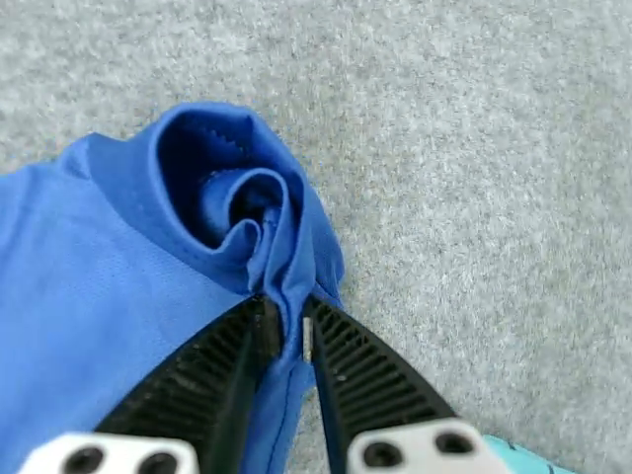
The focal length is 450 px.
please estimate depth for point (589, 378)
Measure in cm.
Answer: 26.7
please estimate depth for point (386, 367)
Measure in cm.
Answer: 9.6
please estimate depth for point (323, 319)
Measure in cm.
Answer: 11.8
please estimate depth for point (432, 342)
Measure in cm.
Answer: 23.7
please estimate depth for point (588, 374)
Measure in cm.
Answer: 26.7
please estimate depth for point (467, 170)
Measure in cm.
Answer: 26.3
